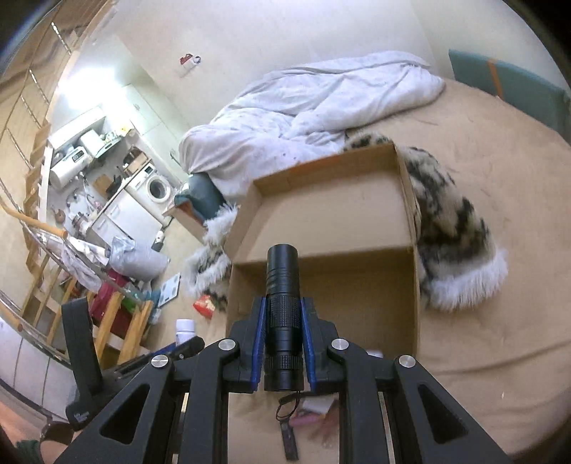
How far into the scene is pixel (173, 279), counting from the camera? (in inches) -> 65.9
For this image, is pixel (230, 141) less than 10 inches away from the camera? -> No.
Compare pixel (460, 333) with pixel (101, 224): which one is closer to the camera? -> pixel (460, 333)
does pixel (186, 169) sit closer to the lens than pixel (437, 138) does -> No.
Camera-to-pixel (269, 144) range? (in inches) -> 22.8
